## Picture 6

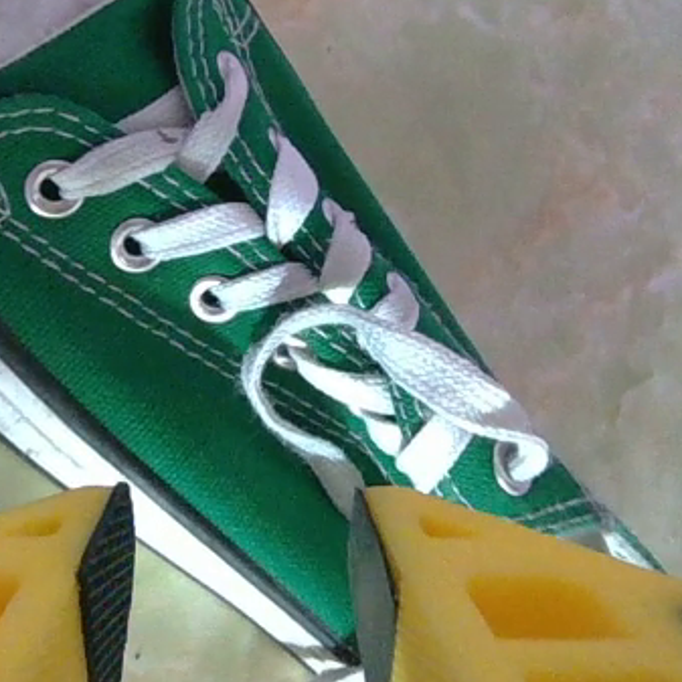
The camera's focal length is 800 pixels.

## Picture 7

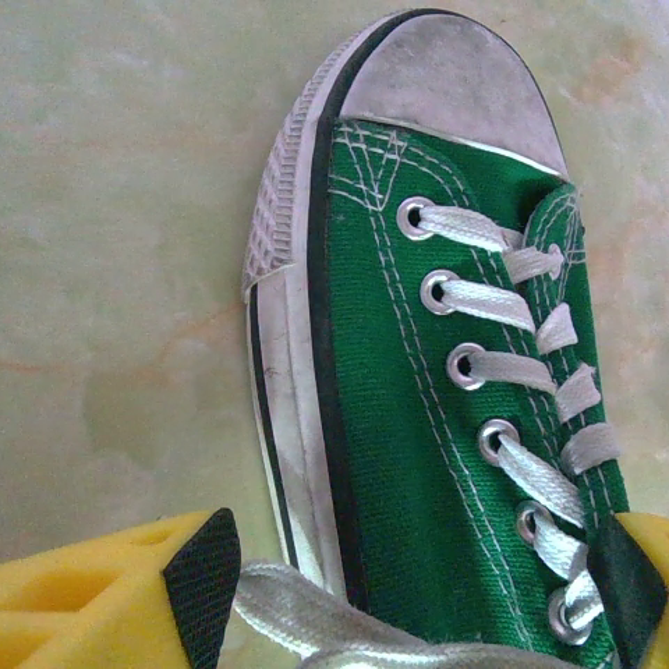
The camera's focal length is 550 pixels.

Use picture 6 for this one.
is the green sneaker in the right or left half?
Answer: Left.
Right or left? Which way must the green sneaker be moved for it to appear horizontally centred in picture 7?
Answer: Left.
